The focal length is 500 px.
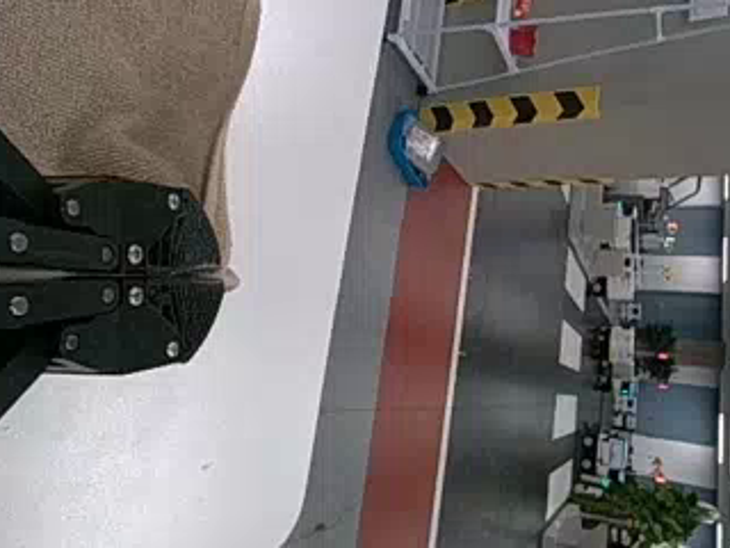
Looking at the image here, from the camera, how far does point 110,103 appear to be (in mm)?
235

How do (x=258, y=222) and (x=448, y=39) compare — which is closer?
(x=258, y=222)

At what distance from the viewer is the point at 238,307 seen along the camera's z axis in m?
0.316

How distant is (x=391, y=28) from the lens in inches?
79.86

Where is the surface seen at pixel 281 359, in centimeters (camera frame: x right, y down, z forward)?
(-5.8, 6.0, 35.3)

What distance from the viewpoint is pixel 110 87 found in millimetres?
234

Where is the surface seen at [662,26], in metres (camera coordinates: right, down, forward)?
(1.153, -0.959, 1.842)

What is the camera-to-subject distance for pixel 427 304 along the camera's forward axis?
2.628 m

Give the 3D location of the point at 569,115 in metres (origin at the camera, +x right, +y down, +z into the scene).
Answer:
(0.846, -0.657, 2.001)

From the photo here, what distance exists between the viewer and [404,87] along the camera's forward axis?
221.6 cm

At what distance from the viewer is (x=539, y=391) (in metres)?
5.115

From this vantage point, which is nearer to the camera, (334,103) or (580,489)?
(334,103)

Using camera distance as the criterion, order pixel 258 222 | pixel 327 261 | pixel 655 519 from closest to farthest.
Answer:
pixel 258 222 → pixel 327 261 → pixel 655 519

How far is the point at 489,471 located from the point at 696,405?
11724 mm

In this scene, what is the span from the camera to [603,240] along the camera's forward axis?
691.4cm

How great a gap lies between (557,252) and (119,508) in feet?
19.649

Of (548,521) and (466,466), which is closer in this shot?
(466,466)

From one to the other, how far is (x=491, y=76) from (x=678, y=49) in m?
0.713

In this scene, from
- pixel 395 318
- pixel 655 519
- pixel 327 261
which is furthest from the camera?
pixel 655 519

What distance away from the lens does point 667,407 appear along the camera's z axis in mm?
12712

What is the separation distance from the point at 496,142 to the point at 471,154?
19.9cm

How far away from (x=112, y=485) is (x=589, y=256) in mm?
8030

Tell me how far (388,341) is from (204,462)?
198.9 cm
